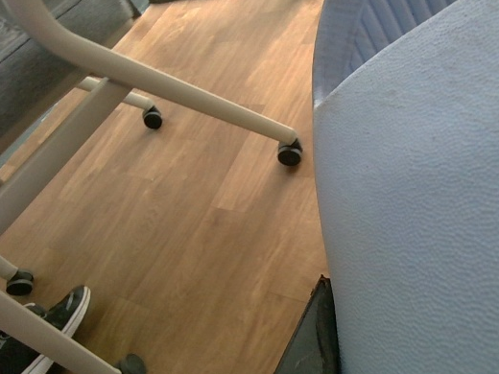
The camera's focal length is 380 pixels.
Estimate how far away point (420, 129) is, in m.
0.06
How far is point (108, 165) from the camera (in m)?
1.04
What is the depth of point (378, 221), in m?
0.07
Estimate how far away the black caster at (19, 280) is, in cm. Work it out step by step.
Physical span ≈ 5.8 cm
Edges: (19, 269), (19, 295)
Span in pixels = 295 - 269 = 26 px
Distance from the camera = focal length * physical span / span in pixels = 380 * 5.8 / 26 = 84.8 cm
